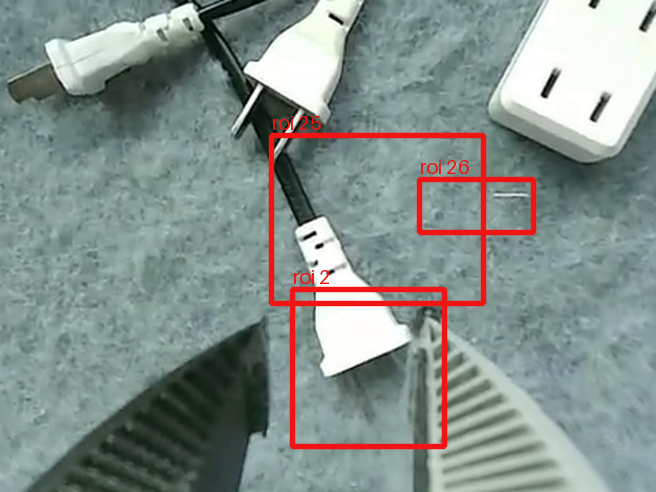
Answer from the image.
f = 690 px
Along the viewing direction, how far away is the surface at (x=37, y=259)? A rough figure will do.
20 centimeters
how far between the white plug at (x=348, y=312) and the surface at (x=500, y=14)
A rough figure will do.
8 centimeters
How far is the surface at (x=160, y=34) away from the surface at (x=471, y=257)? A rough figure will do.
10 centimeters
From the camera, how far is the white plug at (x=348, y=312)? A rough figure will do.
17 centimeters
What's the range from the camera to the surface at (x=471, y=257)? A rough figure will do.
18 centimeters
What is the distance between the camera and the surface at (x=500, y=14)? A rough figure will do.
18 centimeters
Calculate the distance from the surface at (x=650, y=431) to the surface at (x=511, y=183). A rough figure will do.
7 centimeters
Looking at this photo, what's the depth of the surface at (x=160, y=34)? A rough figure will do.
18 centimeters
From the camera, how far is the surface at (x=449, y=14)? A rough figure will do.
18 centimeters
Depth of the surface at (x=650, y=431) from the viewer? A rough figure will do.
17 centimeters
